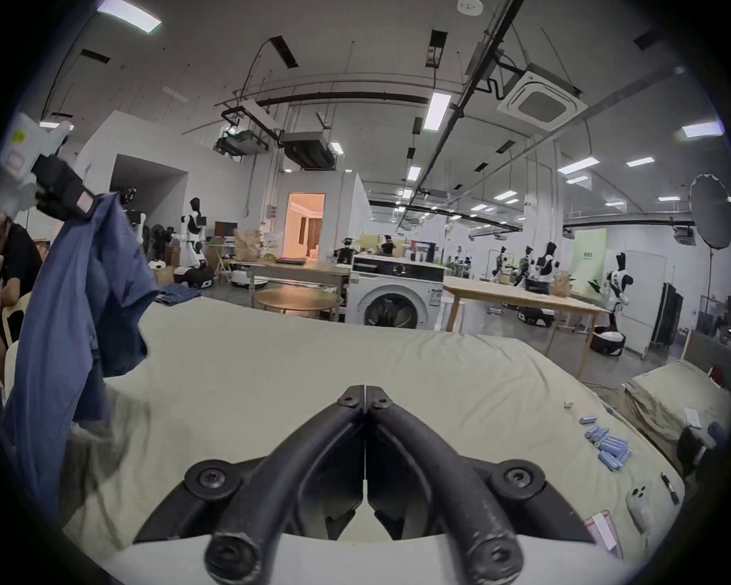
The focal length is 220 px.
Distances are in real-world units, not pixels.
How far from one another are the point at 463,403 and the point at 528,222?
6895 millimetres

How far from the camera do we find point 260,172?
513.7 centimetres

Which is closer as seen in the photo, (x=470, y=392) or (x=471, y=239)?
(x=470, y=392)

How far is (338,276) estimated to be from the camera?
1.49 m

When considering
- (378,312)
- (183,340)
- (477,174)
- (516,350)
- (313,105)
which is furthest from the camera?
(477,174)

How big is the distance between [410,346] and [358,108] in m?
6.87

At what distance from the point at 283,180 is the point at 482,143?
6.62 meters

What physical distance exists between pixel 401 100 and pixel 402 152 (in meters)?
5.04

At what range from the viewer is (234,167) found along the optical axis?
4.63m

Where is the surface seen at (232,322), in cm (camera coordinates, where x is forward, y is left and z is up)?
(76.6, 52.4, -11.7)

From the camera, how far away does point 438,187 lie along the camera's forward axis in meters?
7.80

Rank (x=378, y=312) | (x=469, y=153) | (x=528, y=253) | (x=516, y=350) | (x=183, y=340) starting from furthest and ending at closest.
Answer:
(x=469, y=153)
(x=528, y=253)
(x=378, y=312)
(x=516, y=350)
(x=183, y=340)

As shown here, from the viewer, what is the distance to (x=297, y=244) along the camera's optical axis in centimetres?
675.6

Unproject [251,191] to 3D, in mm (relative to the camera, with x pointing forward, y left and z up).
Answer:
(5230, 3186, 2819)

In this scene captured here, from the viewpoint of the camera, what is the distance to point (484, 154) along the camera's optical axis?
20.905 feet

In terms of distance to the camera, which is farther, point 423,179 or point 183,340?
point 423,179

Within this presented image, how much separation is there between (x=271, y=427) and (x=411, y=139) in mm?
8439

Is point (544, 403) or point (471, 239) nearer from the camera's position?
point (544, 403)

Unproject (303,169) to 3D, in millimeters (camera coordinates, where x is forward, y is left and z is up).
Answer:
(5786, 1850, 3654)

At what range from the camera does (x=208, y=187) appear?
3971 mm

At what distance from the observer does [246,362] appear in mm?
518

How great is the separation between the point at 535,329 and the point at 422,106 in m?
6.09

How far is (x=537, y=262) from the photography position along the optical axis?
10.821 feet
